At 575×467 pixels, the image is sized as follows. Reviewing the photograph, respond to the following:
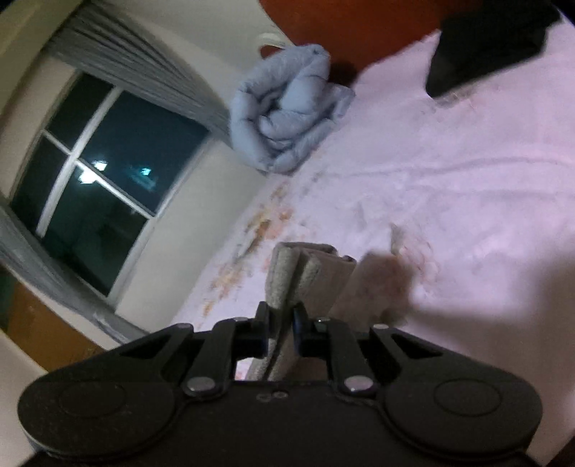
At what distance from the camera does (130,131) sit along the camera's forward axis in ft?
5.295

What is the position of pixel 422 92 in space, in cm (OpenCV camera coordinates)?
(27.8, -30.6, 41.5)

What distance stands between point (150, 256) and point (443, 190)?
1930 millimetres

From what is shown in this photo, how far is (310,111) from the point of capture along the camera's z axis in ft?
2.655

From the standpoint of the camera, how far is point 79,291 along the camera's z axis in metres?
1.608

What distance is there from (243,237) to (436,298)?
2.713 feet

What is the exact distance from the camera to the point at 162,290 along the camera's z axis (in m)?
1.839

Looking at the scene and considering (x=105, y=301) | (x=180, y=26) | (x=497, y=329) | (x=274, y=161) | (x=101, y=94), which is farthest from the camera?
(x=105, y=301)

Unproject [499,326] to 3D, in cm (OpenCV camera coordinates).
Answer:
(14.7, 5.5, 13.1)

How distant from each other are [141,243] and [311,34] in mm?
1725

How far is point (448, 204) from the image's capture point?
239mm

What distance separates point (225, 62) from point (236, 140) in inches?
49.49

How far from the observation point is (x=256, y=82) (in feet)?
2.391

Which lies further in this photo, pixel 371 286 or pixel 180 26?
pixel 180 26

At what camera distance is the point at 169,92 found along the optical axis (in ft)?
4.843

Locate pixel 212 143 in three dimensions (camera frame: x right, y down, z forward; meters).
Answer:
(-0.504, -0.723, 1.741)

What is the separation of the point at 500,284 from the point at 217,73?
2041 mm

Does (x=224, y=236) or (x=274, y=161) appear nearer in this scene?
(x=274, y=161)

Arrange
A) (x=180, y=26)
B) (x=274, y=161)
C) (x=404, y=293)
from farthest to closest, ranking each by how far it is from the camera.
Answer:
(x=180, y=26), (x=274, y=161), (x=404, y=293)

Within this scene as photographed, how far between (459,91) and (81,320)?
257.1 centimetres

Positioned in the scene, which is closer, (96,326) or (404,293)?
(404,293)

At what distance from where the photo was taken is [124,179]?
1688mm

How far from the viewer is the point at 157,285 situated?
1.829m
